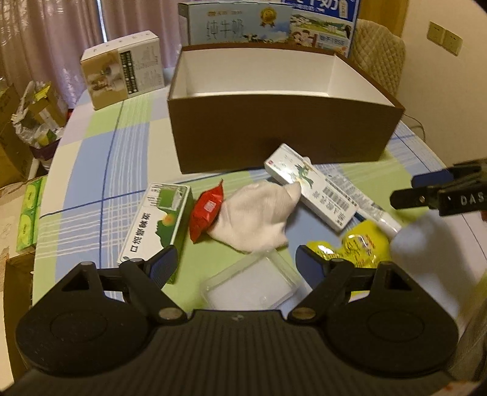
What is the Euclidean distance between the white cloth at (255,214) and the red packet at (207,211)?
5.1 cm.
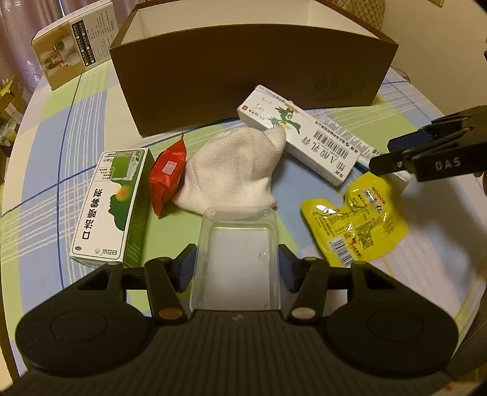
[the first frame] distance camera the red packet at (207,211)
23.6 cm.
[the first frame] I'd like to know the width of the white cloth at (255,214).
7.2 cm.
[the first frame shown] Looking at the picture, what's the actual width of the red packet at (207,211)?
2.7 cm.
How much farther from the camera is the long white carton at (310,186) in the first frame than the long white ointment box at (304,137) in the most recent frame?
5.9 cm.
